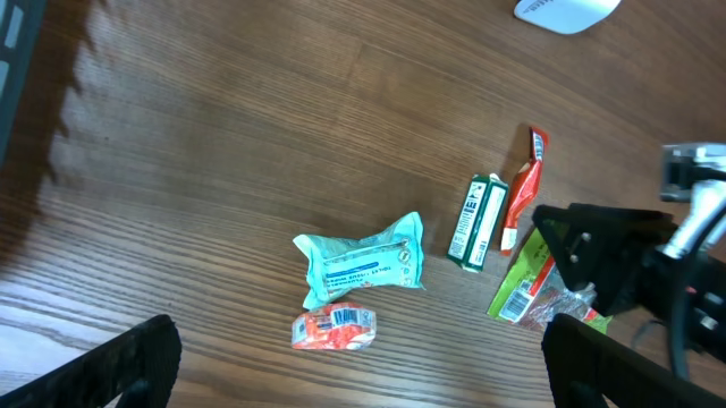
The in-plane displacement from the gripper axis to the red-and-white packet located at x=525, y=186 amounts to 175 mm to the right and 85 mm down.
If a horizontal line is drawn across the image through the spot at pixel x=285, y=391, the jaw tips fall above it.
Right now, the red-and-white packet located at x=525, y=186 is 355 mm from the gripper tips.
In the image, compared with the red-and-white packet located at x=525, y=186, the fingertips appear lower.
